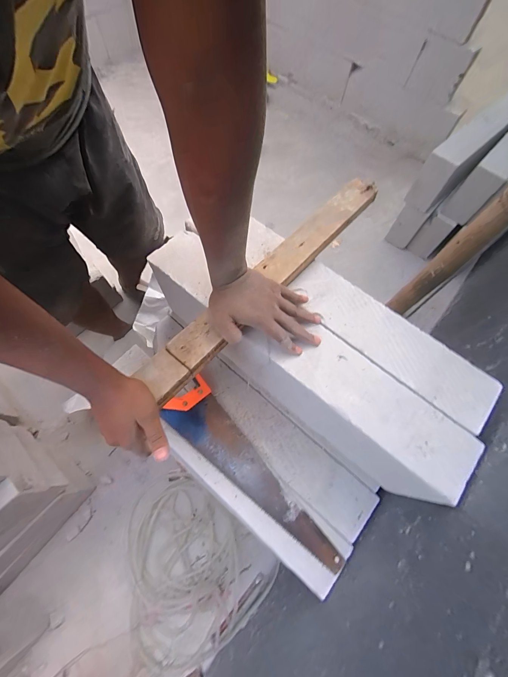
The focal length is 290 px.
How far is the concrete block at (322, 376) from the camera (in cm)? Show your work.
Opposite edges: (151, 260), (464, 488)
Physical size ≈ 69.0 cm
Size in pixels = √((464 - 151)² + (488 - 260)²) = 387 px
Distance = focal length · physical size / size in pixels = 290 · 69.0 / 387 = 51.7 cm
